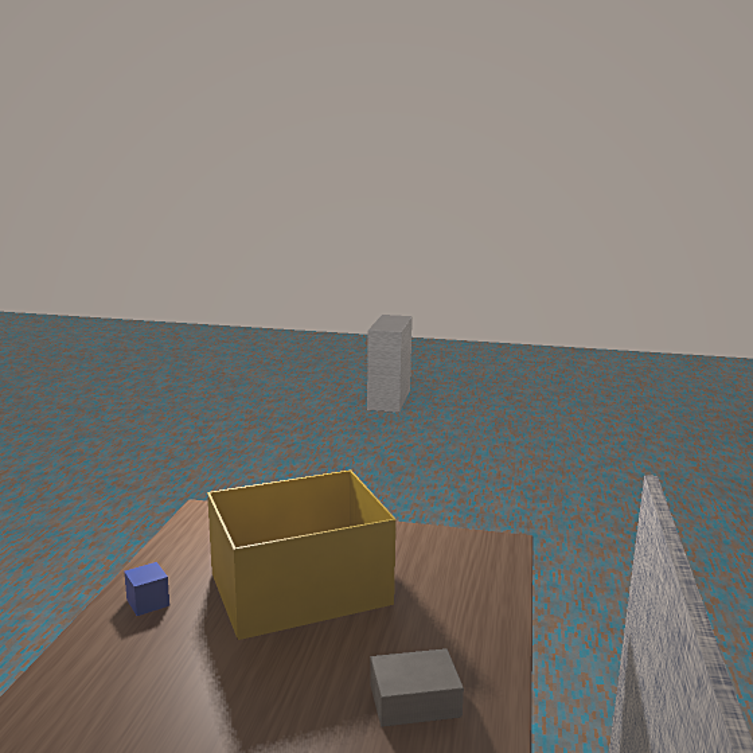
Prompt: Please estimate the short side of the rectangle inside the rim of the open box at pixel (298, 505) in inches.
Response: 6.8 inches

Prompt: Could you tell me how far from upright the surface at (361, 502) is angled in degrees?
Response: 0 deg

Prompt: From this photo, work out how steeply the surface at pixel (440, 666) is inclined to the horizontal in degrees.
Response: 0 deg

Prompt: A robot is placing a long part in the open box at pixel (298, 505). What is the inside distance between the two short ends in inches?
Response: 8.7 inches

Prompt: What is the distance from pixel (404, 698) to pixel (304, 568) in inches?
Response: 9.2 inches

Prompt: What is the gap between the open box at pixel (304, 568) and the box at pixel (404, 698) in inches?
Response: 5.7 inches

